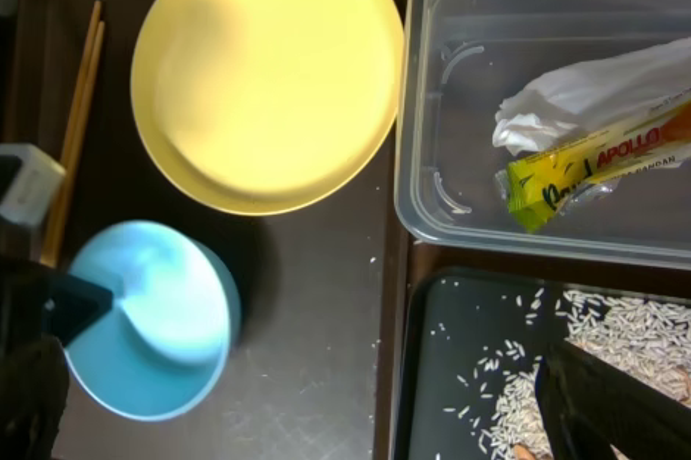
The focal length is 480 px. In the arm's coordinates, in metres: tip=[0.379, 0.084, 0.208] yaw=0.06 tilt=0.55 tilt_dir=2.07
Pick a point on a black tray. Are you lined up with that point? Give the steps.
Black tray: pixel (457, 303)
Spot straight below the gripper: (382, 282)
Offset right in the picture ≈ 0.045 m
Offset up in the picture ≈ -0.012 m
Picture right, in the arm's axes = (cos(yaw), sin(yaw)) = (cos(0.06), sin(0.06)) = (0.998, 0.060)
Picture up, in the arm's axes = (-sin(yaw), cos(yaw)) = (-0.060, 0.998)
Move = offset right × picture right + offset up × picture up = 0.045 × (0.998, 0.060) + (-0.012) × (-0.060, 0.998) = (0.046, -0.009) m
Target = tip + move = (0.379, 0.084) + (0.046, -0.009) = (0.425, 0.075) m
Distance to move = √(0.046² + (-0.009)²) = 0.047 m
Lined up (within 0.02 m)? 0.047 ≥ 0.02, so no
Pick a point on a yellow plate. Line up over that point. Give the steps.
Yellow plate: pixel (265, 72)
Spot straight below the gripper: (382, 282)
Offset right in the picture ≈ -0.078 m
Offset up in the picture ≈ 0.139 m
Picture right, in the arm's axes = (cos(yaw), sin(yaw)) = (cos(0.06), sin(0.06)) = (0.998, 0.060)
Picture up, in the arm's axes = (-sin(yaw), cos(yaw)) = (-0.060, 0.998)
Move = offset right × picture right + offset up × picture up = -0.078 × (0.998, 0.060) + 0.139 × (-0.060, 0.998) = (-0.086, 0.134) m
Target = tip + move = (0.379, 0.084) + (-0.086, 0.134) = (0.293, 0.218) m
Distance to move = √((-0.086)² + 0.134²) = 0.159 m
Lined up already (within 0.02 m)? 0.159 ≥ 0.02, so no
